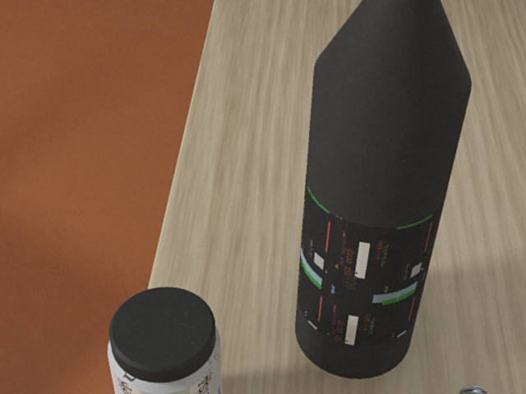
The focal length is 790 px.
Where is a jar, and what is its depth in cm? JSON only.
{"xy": [164, 345], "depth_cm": 45.4}
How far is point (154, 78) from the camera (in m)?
2.266
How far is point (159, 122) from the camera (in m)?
2.116
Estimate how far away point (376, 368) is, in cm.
56.3
